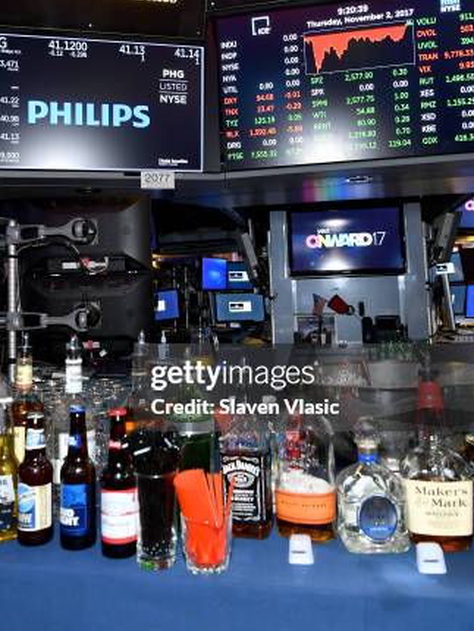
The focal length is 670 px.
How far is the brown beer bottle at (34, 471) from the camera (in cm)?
147.4
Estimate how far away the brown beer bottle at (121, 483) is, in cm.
139.6
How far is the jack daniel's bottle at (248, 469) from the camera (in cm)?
148.8
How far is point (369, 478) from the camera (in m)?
1.406
